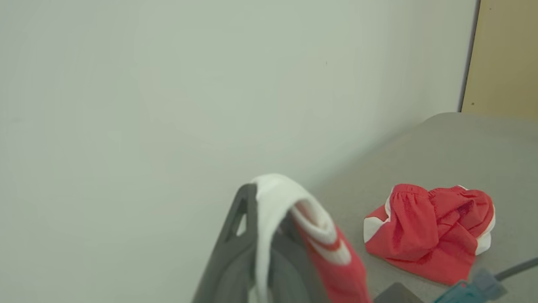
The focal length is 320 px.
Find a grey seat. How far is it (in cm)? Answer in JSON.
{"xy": [499, 156], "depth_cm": 76.5}
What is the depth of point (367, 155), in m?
1.075
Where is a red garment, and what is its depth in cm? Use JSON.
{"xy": [438, 220], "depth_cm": 43.4}
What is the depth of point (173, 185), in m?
0.555
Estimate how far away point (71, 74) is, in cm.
40.1
